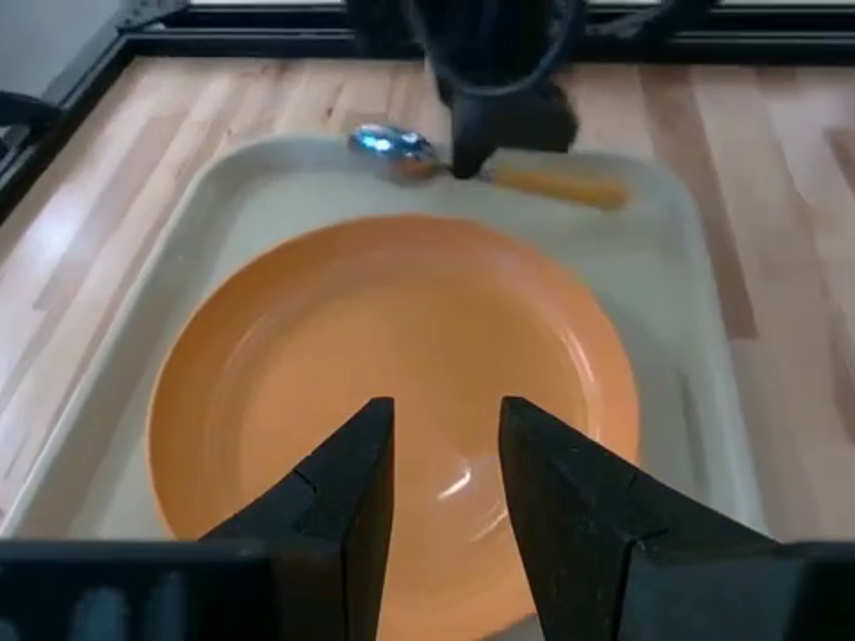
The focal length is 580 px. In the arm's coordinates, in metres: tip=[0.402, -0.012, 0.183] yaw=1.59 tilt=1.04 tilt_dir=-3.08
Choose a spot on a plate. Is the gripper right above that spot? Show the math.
Plate: at (399, 385)
Spot straight below the gripper: below the image
Gap right in the image ~ -0.025 m
Gap up in the image ~ 0.132 m
Image right, in the arm's axes = (cos(yaw), sin(yaw)) = (cos(1.59), sin(1.59)) = (-0.019, 1.000)
Image up, in the arm's axes = (-sin(yaw), cos(yaw)) = (-1.000, -0.019)
Move = gap right * image right + gap up * image up = -0.025 * (-0.019, 1.000) + 0.132 * (-1.000, -0.019) = (-0.132, -0.028) m
Target = tip + move = (0.402, -0.012) + (-0.132, -0.028) = (0.270, -0.040) m
Distance to move = sqrt((-0.132)**2 + (-0.028)**2) = 0.135 m
Lined up (within 0.02 m)? 0.135 >= 0.02, so no
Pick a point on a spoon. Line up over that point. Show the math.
Spoon: at (558, 184)
Spot straight below the gripper: below the image
Gap right in the image ~ 0.092 m
Gap up in the image ~ 0.291 m
Image right, in the arm's axes = (cos(yaw), sin(yaw)) = (cos(1.59), sin(1.59)) = (-0.019, 1.000)
Image up, in the arm's axes = (-sin(yaw), cos(yaw)) = (-1.000, -0.019)
Move = gap right * image right + gap up * image up = 0.092 * (-0.019, 1.000) + 0.291 * (-1.000, -0.019) = (-0.293, 0.086) m
Target = tip + move = (0.402, -0.012) + (-0.293, 0.086) = (0.109, 0.074) m
Distance to move = sqrt((-0.293)**2 + 0.086**2) = 0.305 m
Lined up before moving (within 0.02 m)? 0.305 >= 0.02, so no
